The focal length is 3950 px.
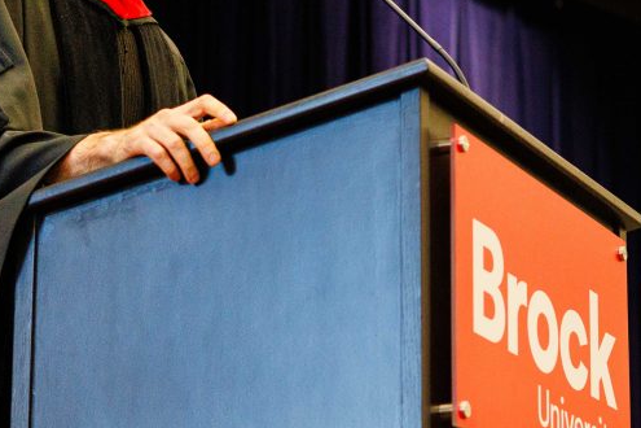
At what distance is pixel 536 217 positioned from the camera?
3.93m

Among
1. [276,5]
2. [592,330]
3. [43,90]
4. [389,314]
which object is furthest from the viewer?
[276,5]

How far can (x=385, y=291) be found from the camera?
11.6 feet

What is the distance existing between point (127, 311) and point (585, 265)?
1.63 ft

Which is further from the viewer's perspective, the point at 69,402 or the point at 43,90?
the point at 43,90

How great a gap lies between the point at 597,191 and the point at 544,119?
10.3 m

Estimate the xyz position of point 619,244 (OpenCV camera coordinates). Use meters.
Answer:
(0.34, 0.03, 4.44)

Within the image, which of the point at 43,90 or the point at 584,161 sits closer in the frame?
the point at 43,90

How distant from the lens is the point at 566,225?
406 cm

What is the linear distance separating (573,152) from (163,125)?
10.9 metres

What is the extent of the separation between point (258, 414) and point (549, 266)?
41 cm

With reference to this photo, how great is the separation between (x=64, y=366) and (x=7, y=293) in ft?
0.83

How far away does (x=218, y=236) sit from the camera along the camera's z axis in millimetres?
3878

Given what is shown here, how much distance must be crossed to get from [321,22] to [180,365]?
29.8 ft

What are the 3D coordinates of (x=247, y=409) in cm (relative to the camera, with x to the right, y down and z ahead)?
(-7, 18, 372)

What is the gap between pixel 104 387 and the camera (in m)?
4.00

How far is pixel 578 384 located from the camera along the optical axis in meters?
4.04

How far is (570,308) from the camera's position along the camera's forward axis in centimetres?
404

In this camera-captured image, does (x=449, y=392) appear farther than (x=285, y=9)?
No

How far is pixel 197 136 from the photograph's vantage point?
3905 millimetres

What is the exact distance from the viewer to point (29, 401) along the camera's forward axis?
4.15 metres

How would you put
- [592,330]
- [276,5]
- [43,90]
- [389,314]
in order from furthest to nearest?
[276,5]
[43,90]
[592,330]
[389,314]

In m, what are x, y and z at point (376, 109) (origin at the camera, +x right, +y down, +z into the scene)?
(0.05, -0.10, 3.67)
